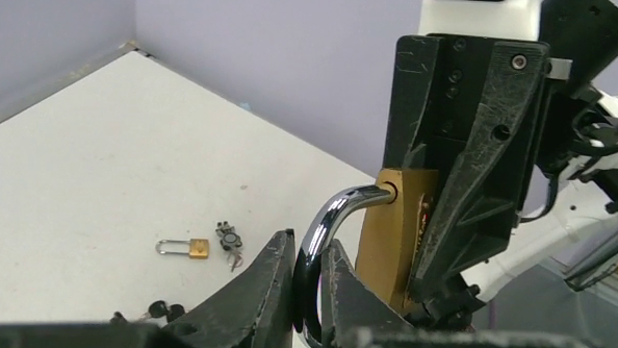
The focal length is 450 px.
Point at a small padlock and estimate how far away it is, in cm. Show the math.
Location: (197, 245)
Endpoints: (156, 249), (208, 249)
Apparent size = 208 - 156 = 52 px
Physical size ~ 7.4 cm
Distance = focal length * physical size / apparent size = 450 * 7.4 / 52 = 64.0 cm
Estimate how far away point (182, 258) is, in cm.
65.6
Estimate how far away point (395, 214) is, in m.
0.176
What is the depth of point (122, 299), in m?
0.594
